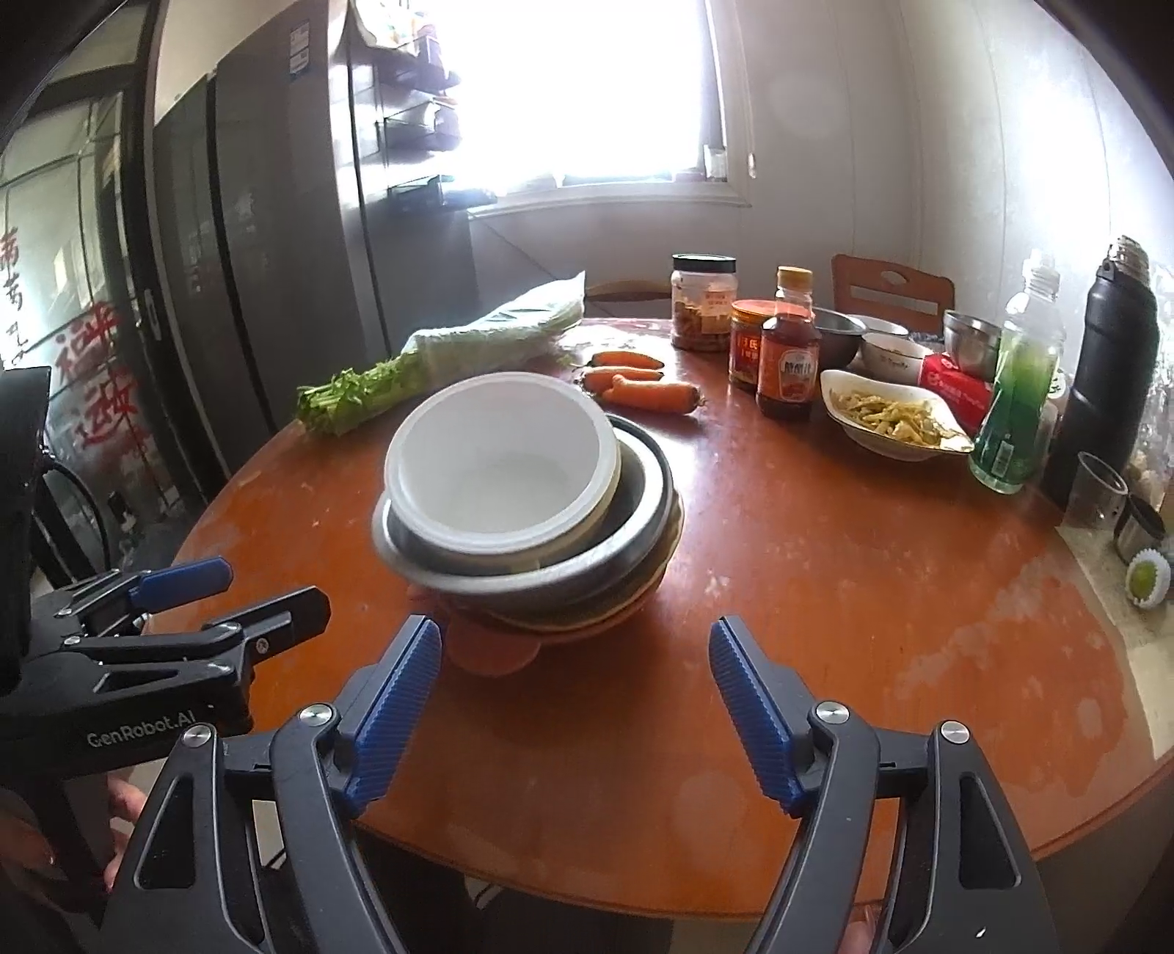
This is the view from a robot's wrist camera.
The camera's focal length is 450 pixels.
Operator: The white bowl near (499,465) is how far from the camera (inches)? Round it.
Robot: It's roughly 10 inches from the lens.
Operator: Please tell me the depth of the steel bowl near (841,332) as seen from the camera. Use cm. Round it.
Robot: The steel bowl near (841,332) sits about 49 centimeters away.
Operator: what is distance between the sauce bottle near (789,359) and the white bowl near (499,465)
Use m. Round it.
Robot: That's roughly 0.30 meters.
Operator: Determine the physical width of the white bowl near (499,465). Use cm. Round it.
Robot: 11 centimeters
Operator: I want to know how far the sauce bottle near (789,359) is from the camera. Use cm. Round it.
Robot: Approximately 38 centimeters.
